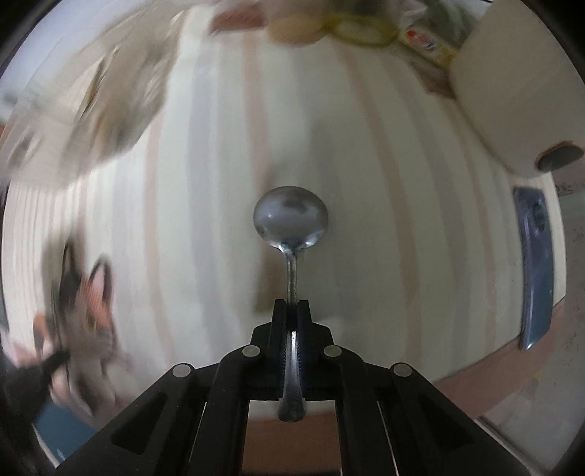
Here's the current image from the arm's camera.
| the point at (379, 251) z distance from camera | 126 millimeters |
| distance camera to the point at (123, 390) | 127 millimeters |
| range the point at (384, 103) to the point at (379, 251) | 111 millimeters |
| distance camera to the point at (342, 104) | 133 millimeters |
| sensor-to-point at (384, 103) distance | 132 millimeters |
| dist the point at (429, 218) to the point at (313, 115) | 102 millimeters |
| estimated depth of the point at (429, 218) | 125 millimeters |
